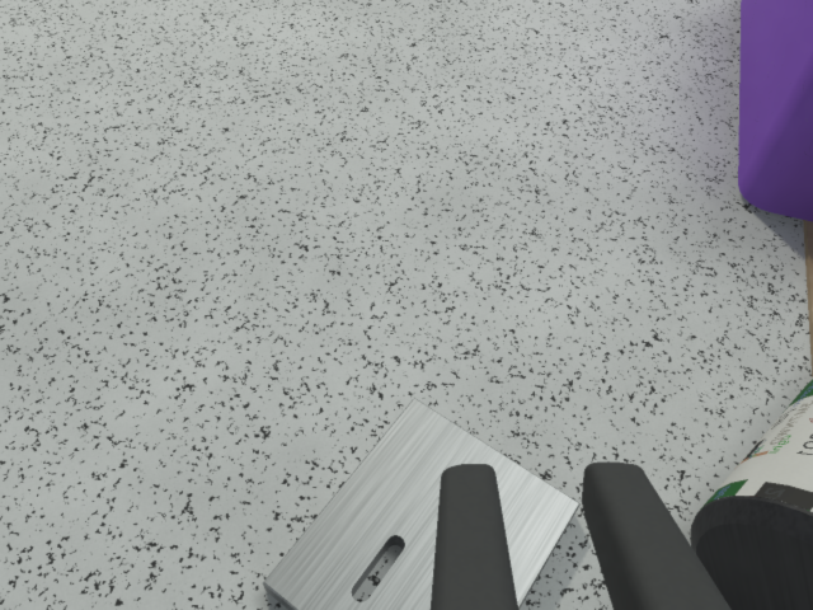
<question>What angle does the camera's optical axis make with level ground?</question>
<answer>52 deg</answer>
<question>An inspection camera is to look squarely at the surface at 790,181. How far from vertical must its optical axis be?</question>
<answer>90 deg</answer>
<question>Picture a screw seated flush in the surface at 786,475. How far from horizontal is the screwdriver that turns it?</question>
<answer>40 deg</answer>
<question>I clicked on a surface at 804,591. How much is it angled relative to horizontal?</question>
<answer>90 deg</answer>
